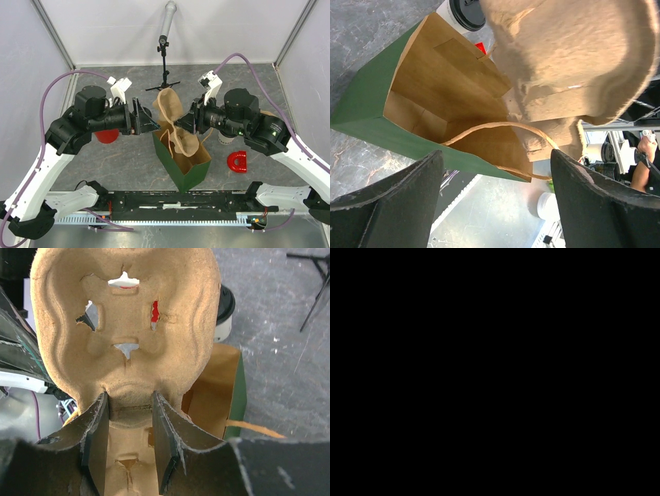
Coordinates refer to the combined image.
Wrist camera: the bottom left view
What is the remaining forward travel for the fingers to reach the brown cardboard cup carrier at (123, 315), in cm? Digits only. 5.4
